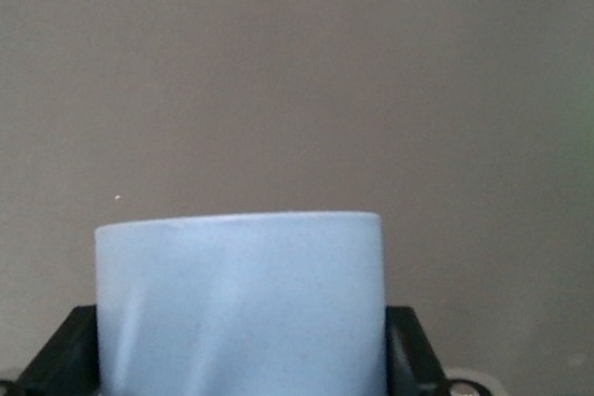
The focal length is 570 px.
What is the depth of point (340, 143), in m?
0.560
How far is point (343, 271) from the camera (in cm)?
12.1
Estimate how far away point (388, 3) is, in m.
0.539
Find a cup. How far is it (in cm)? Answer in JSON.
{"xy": [241, 321], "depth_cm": 11.2}
